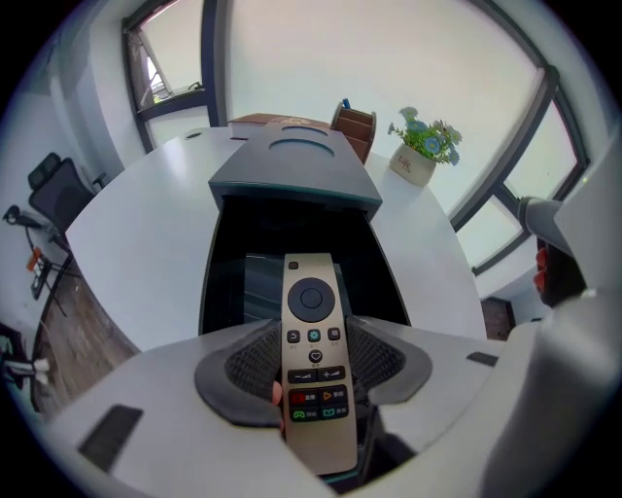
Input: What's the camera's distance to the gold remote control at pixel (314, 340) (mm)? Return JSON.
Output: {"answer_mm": 86}
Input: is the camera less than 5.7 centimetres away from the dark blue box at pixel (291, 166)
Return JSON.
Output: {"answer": false}
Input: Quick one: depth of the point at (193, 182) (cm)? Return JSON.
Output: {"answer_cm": 19.3}
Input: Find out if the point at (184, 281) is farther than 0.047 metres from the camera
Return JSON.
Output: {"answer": true}
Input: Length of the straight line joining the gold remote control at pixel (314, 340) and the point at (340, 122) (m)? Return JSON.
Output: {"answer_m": 0.402}
